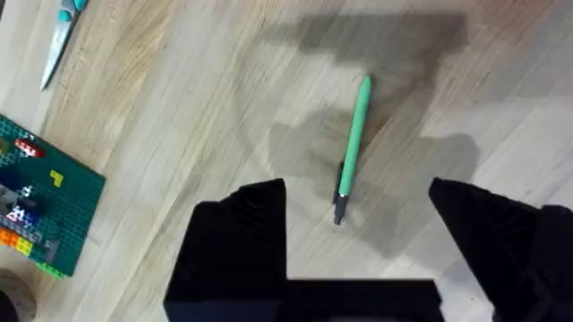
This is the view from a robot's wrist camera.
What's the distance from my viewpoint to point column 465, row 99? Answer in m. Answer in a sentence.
Point column 465, row 99 appears at a camera distance of 0.28 meters.
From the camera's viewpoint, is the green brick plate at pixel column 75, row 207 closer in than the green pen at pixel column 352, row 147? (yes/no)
no
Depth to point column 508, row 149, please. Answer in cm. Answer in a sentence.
Looking through the camera, point column 508, row 149 is about 29 centimeters away.
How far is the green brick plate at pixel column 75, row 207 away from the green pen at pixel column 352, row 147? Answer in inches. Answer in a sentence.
Taking depth into account, the green brick plate at pixel column 75, row 207 and the green pen at pixel column 352, row 147 are 13 inches apart.
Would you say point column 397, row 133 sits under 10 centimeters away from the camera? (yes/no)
no
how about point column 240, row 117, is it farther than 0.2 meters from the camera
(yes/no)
yes
